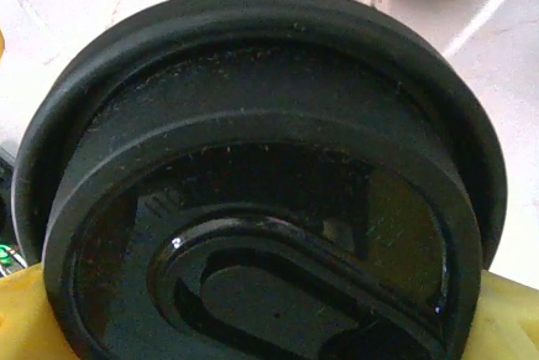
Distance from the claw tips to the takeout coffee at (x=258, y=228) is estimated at 3 cm.
